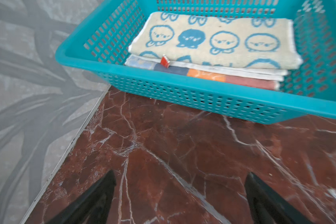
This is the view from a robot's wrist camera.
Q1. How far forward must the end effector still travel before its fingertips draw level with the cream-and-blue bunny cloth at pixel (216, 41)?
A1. Still 19.8 cm.

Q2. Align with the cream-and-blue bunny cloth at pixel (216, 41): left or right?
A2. The cream-and-blue bunny cloth at pixel (216, 41)? right.

